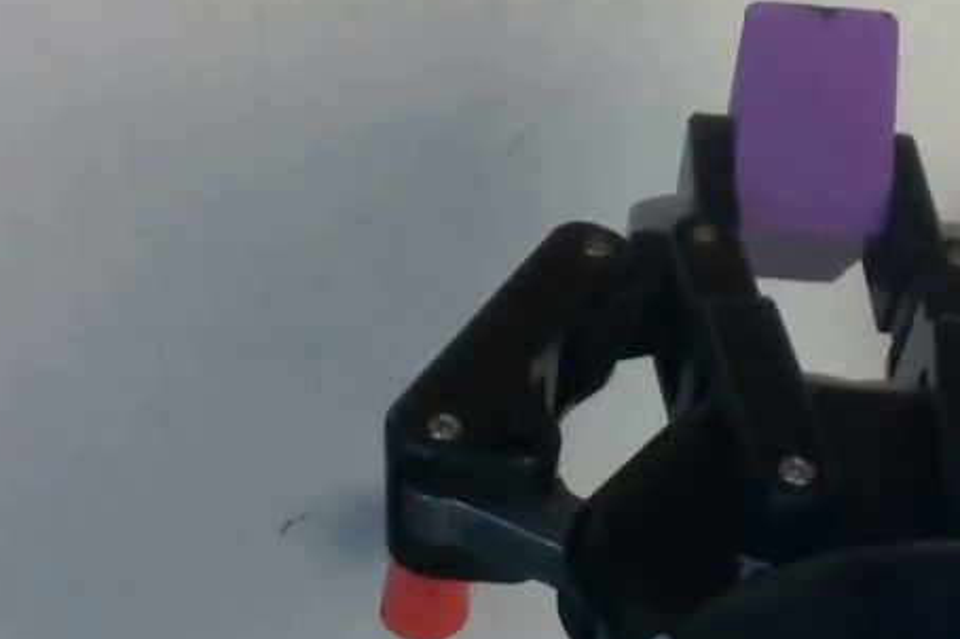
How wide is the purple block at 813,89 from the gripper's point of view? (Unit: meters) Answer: 0.025 m
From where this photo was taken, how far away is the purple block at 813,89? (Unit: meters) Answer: 0.210 m
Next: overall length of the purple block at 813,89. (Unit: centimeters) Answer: 4.4 cm
